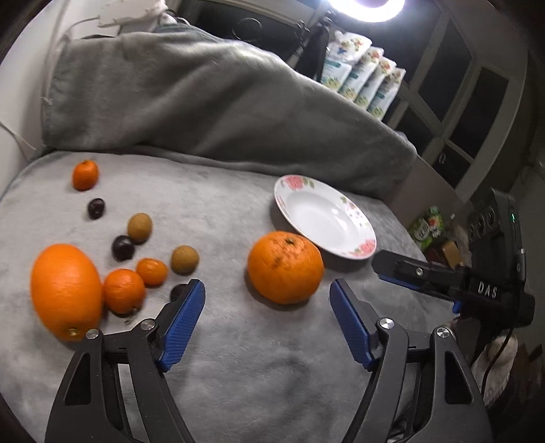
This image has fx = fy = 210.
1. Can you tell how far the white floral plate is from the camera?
13.5 inches
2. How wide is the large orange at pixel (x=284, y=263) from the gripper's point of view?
2.7 inches
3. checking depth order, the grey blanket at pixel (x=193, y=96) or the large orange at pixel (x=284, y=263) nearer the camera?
the large orange
